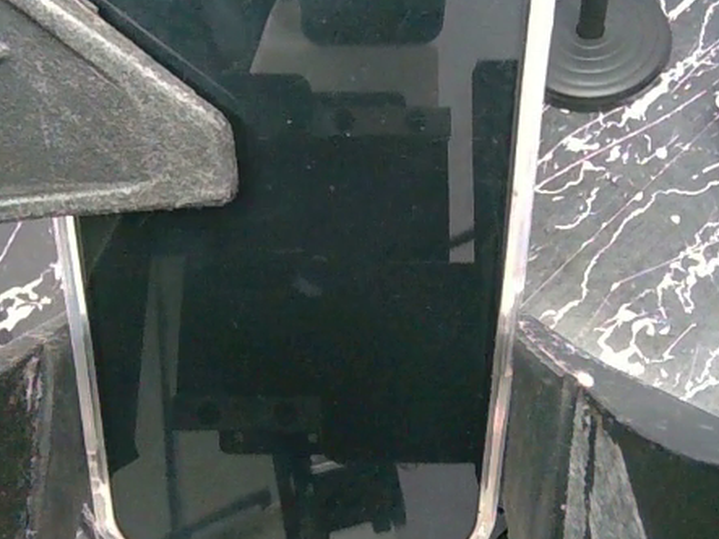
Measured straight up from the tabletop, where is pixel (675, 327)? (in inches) 0.0 inches
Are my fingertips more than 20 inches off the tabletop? nope
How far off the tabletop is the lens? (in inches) 17.9 inches
